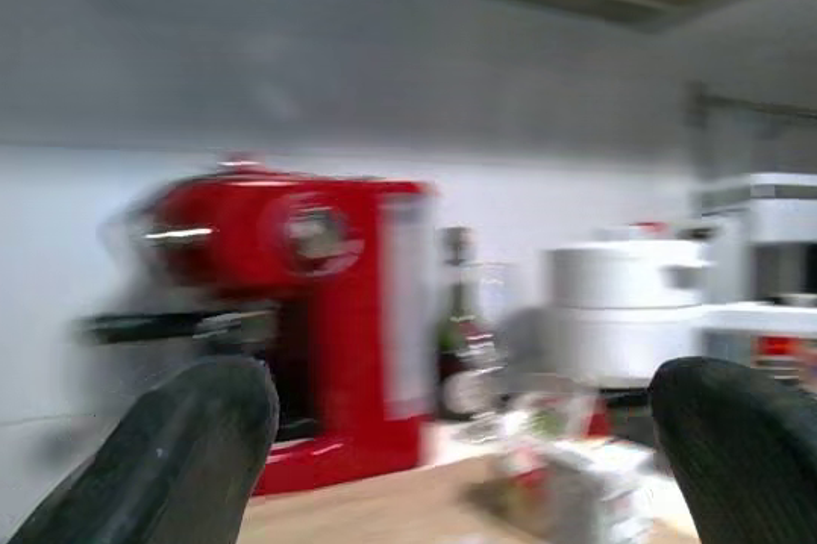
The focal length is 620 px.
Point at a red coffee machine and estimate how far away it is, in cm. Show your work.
Pixel: (311, 259)
Opposite edges: (94, 328), (426, 325)
Size in pixels = sqrt((426 - 94)^2 + (328 - 325)^2) = 332 px
True size: about 30.3 cm
Depth = focal length * true size / size in pixels = 620 * 30.3 / 332 = 56.6 cm
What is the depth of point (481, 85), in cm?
87.6
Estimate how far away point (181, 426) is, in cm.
7.0
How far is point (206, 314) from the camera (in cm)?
59.1
